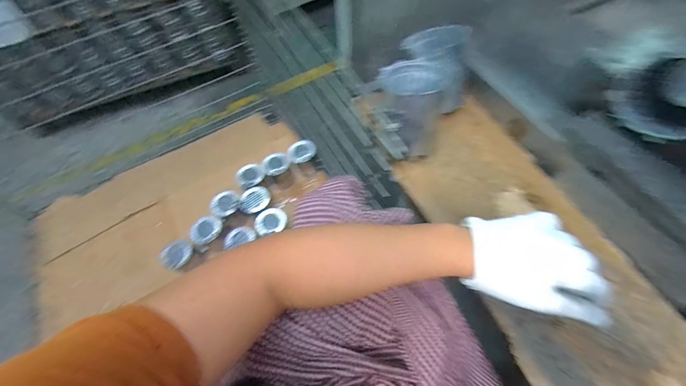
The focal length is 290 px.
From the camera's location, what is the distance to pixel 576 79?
1.298 feet

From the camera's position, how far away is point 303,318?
337 millimetres

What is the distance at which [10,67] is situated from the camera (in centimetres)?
106.6

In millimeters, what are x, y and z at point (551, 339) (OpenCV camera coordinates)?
(251, 177, 353)

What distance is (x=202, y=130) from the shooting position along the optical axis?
1.481 m

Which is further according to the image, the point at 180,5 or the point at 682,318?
the point at 180,5

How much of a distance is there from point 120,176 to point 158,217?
0.912ft

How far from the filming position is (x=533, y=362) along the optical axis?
1.127ft

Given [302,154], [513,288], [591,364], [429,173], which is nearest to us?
[513,288]

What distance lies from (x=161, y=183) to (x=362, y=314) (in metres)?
1.474

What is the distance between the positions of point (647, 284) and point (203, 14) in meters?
1.812

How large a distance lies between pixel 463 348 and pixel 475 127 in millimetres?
386

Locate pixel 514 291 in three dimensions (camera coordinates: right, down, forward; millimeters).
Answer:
(163, 94, 277)

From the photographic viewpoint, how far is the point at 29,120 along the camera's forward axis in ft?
4.278

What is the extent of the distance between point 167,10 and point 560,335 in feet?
5.359

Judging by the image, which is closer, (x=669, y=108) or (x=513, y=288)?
(x=513, y=288)

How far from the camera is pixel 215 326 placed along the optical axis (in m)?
0.232

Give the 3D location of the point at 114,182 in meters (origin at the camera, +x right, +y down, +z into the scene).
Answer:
(-1.045, -0.049, 1.335)

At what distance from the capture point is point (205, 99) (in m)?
1.628

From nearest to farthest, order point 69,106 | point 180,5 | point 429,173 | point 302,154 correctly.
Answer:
point 429,173 < point 302,154 < point 180,5 < point 69,106

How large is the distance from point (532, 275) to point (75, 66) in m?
1.646

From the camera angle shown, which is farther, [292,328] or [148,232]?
[148,232]

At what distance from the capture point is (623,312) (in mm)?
360
